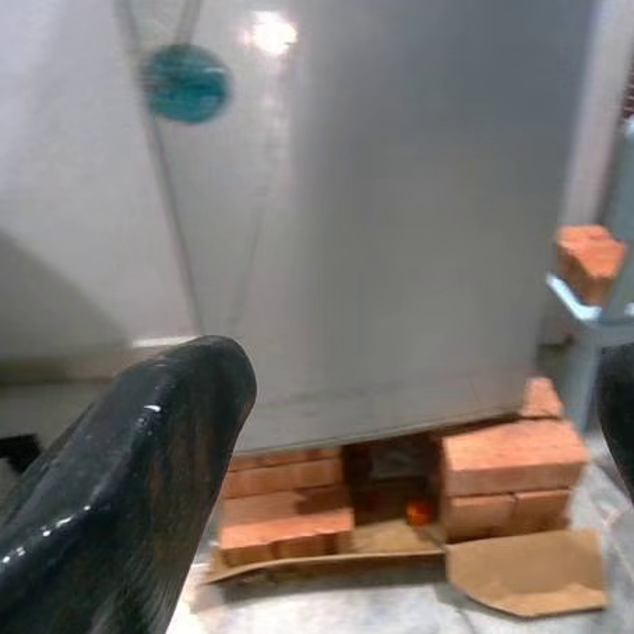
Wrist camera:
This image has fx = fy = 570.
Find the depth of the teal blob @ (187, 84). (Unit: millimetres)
526 millimetres

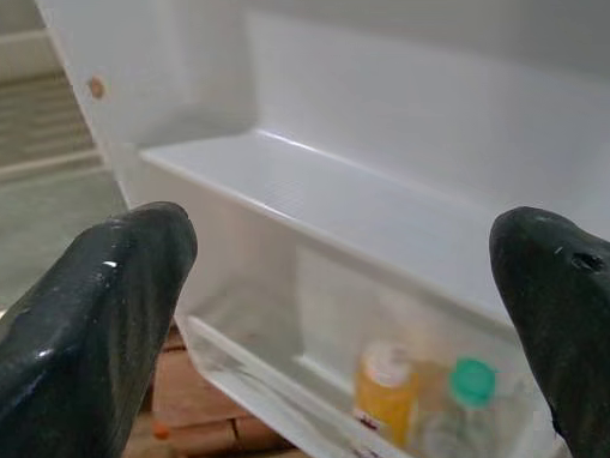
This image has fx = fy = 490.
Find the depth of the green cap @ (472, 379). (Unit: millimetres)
368 millimetres

